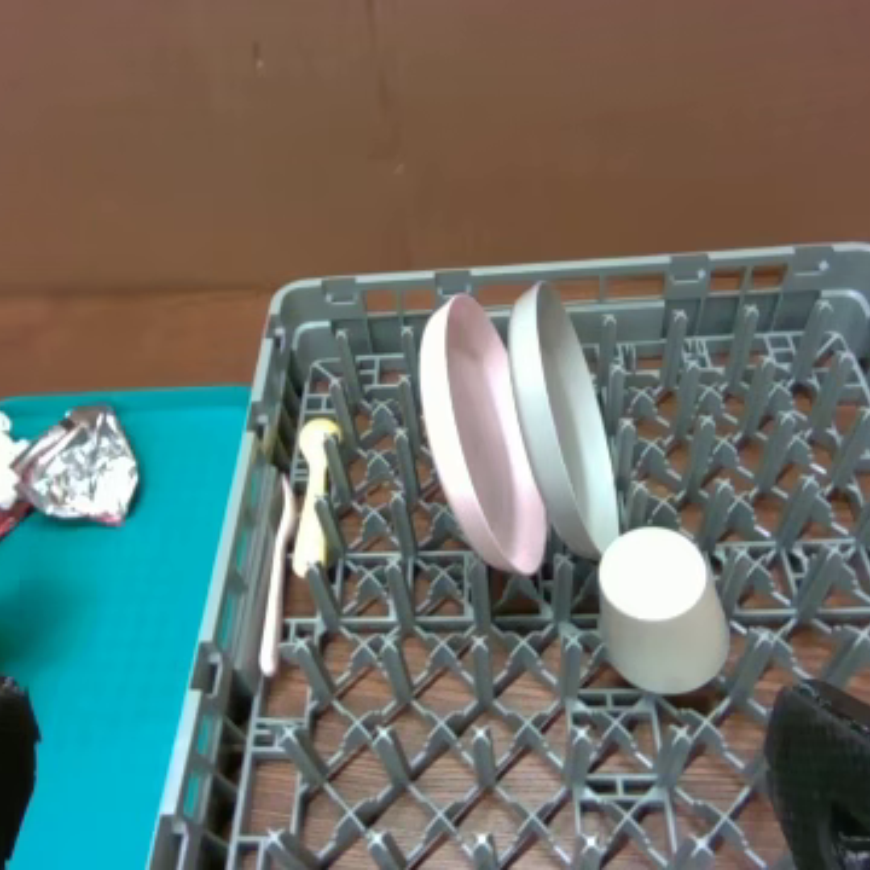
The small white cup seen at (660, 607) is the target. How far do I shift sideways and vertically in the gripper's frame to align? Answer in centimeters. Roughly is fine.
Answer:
14 centimeters to the right, 19 centimeters down
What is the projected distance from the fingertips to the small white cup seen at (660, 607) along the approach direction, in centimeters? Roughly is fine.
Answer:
27 centimeters
